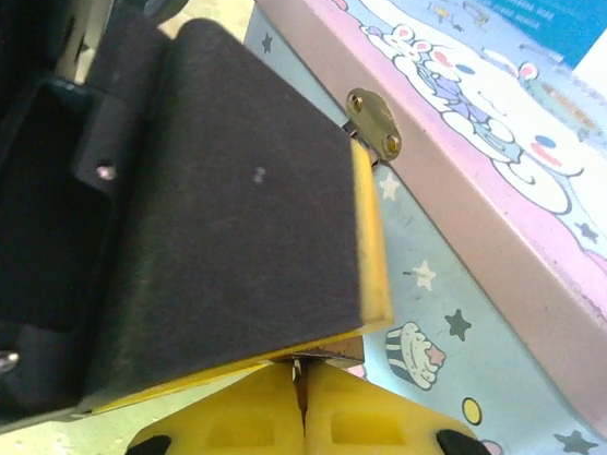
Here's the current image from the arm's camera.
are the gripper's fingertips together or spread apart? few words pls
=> Together, nearly touching
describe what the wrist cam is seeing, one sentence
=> Yellow gripper fingers and a black and yellow part are right up against a pastel box decorated with cartoon bunnies, stars and a cupcake, with a metal latch on its side.
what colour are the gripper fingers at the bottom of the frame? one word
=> Yellow
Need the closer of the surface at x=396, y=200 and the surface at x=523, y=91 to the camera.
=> the surface at x=396, y=200
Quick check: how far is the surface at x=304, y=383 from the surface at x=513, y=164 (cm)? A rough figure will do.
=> 7 centimeters
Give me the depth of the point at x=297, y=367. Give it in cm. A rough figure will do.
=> 9 centimeters
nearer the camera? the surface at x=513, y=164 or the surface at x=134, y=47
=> the surface at x=134, y=47
